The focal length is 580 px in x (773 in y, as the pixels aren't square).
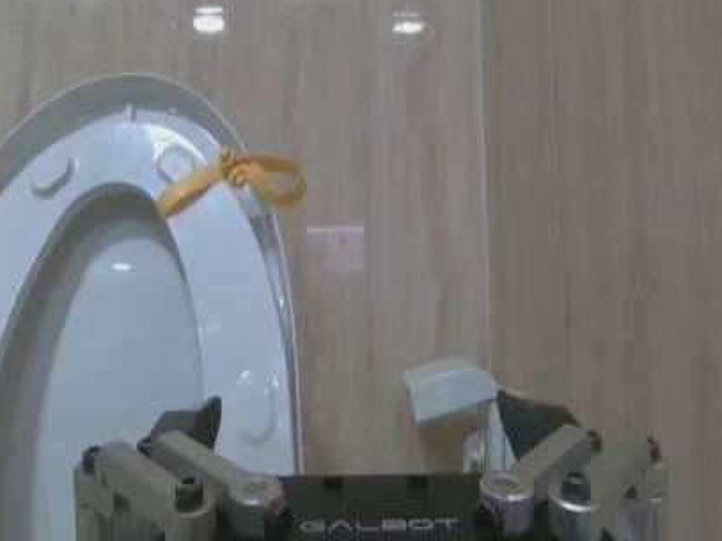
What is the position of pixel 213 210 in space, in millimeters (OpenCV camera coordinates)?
(-152, -47, 582)

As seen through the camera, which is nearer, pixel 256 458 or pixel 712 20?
pixel 712 20

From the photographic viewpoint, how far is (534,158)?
744 mm

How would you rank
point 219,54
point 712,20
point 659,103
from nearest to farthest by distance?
point 712,20 → point 659,103 → point 219,54

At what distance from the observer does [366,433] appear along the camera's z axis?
2.984 feet

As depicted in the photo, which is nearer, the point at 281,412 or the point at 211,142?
the point at 281,412

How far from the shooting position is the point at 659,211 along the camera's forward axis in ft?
1.606

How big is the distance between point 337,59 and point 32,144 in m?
0.475

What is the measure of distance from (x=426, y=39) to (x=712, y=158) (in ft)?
1.935

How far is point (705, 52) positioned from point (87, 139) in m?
0.597

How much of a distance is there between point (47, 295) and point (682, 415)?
61.5 cm

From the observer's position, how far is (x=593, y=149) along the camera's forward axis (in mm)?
595

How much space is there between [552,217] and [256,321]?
0.372 m

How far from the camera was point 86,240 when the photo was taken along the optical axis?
2.026 feet

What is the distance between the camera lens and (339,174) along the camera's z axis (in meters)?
0.925

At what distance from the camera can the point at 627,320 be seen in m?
0.543

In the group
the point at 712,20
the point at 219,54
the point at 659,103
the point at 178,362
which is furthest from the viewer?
the point at 219,54

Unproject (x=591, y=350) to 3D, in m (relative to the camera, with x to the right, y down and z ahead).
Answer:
(0.240, 0.062, 0.608)

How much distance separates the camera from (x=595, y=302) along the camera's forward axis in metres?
0.600

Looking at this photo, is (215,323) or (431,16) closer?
(215,323)

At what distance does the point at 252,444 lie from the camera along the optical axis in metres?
0.515

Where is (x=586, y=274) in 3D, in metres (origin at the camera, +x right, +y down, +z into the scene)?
(0.238, 0.002, 0.615)

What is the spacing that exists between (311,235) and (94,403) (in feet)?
1.361
